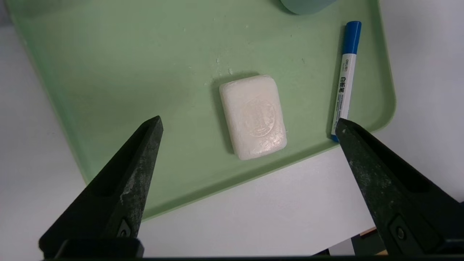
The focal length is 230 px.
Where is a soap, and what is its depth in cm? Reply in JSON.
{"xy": [254, 116], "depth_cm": 24.8}
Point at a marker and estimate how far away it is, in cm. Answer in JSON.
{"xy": [344, 78], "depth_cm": 27.9}
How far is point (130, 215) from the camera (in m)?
0.080
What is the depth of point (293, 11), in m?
0.259
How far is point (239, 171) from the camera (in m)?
0.280
